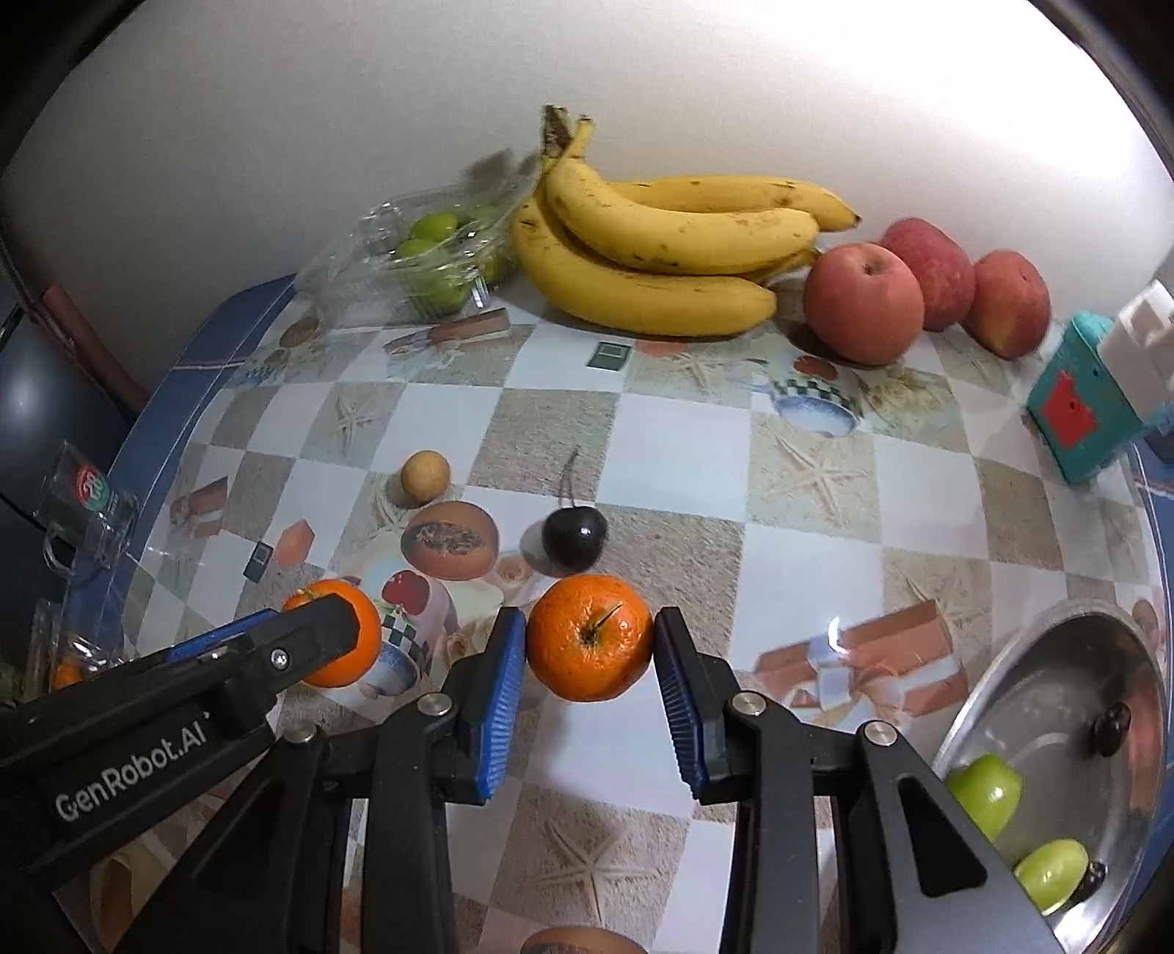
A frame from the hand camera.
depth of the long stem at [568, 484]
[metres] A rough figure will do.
0.21
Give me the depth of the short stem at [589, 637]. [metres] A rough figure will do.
0.11
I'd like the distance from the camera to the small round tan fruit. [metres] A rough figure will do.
0.20
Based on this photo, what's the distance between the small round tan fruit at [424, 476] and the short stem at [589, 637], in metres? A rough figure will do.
0.13
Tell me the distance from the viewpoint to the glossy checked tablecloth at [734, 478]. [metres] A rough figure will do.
0.20
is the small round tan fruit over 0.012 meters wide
Yes.
